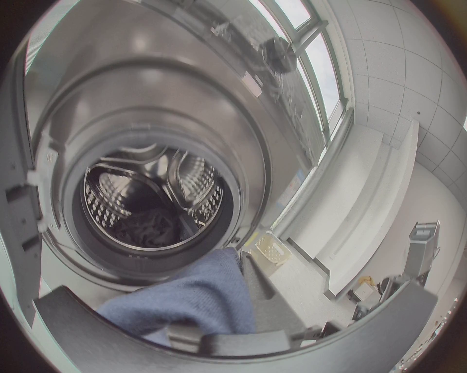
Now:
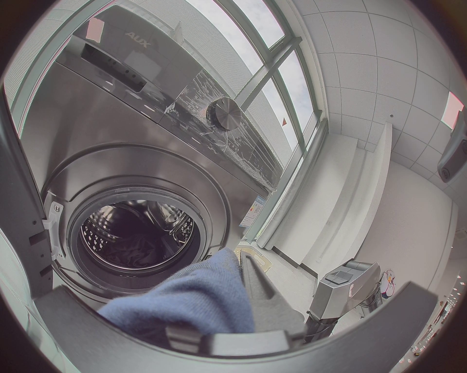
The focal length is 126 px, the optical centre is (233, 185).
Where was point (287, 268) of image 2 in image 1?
[301, 261]
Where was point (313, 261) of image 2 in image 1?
[327, 257]
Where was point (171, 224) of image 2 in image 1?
[191, 202]
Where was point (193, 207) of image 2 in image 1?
[230, 167]
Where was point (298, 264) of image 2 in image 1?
[312, 258]
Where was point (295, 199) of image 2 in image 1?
[316, 190]
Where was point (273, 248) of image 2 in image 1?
[288, 239]
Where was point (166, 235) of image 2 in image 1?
[184, 214]
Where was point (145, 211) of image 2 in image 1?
[164, 185]
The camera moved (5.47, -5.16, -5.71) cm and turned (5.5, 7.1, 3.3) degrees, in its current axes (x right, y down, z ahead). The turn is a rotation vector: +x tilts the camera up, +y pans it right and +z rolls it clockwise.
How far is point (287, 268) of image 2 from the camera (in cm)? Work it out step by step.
Match in image 1: (301, 261)
Lens distortion: too large to triangulate
Depth: about 175.6 cm
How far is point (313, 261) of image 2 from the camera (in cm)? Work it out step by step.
Match in image 1: (327, 257)
Lens distortion: too large to triangulate
Depth: about 199.8 cm
